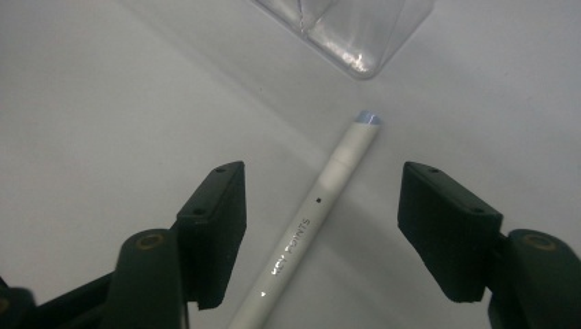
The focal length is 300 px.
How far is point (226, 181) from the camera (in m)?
0.082
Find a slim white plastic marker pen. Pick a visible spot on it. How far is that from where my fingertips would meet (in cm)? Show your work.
Where the fingertips would meet: pixel (314, 181), depth ≈ 11.2 cm
Slim white plastic marker pen: pixel (311, 224), depth ≈ 13.4 cm
Forward = object depth − fingertip depth = 13.4 − 11.2 = 2.2 cm
Right of the fingertips ≈ 0.1 cm
Down from the fingertips ≈ 2.0 cm
Straight-line distance = √(forward² + right² + down²) = √(2.2² + 0.1² + 2.0²) = 3.0 cm
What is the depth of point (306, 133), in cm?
15.1
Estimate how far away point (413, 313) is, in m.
0.135
